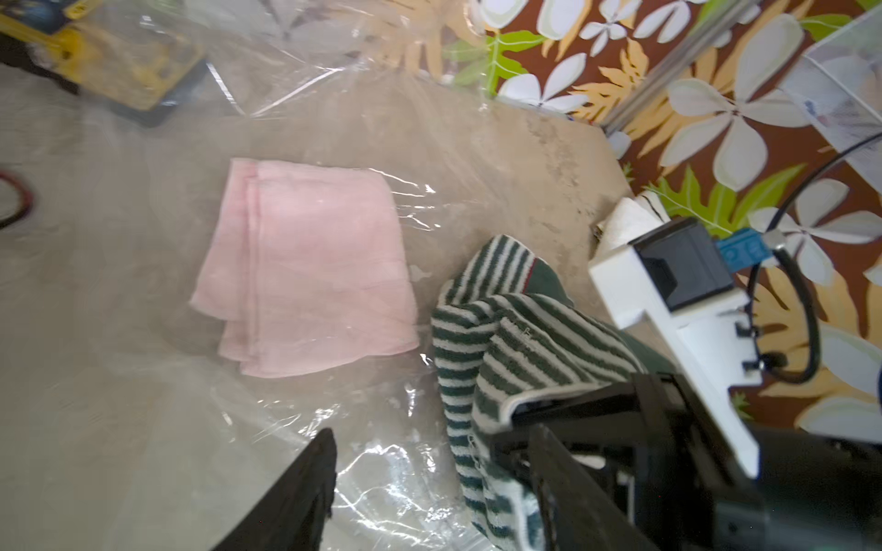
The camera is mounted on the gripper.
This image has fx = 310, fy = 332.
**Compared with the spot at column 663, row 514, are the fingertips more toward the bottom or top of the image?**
Top

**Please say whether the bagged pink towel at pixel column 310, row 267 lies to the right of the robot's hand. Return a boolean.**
False

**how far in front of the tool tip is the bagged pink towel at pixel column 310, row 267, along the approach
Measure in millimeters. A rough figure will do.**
207 mm

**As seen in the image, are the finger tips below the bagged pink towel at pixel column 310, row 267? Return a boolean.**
True

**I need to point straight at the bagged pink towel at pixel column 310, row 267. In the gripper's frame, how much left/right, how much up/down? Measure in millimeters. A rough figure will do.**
124 mm to the left / 44 mm down

